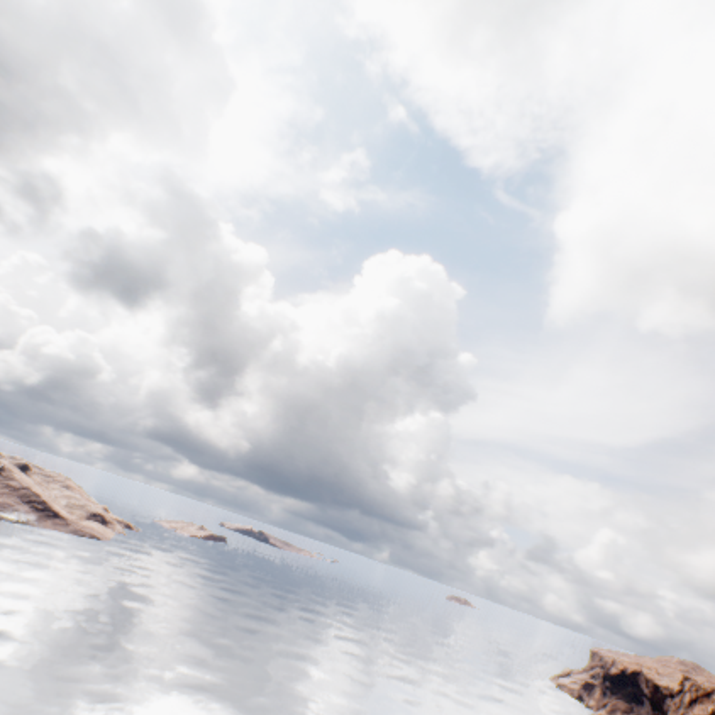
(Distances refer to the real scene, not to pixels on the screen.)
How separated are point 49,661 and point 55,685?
5477mm

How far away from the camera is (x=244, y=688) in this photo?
197 ft

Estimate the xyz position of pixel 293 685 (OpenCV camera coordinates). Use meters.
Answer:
(-8.46, 42.99, 66.68)

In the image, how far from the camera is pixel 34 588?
70.7m

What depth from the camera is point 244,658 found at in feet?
233

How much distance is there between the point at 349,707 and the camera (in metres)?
65.6

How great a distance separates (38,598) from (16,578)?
8.53 meters

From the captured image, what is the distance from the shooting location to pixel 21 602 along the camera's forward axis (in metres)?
63.4

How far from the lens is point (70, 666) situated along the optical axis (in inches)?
1976

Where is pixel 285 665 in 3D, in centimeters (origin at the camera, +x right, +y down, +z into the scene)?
(-1062, 4484, 7427)

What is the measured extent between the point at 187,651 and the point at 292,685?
46.9 ft

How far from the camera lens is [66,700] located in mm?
43304

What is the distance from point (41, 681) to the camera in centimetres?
4506

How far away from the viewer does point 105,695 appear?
46645 millimetres

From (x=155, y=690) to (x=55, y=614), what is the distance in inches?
837

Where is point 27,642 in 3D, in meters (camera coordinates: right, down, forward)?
(-34.39, 29.98, 52.34)
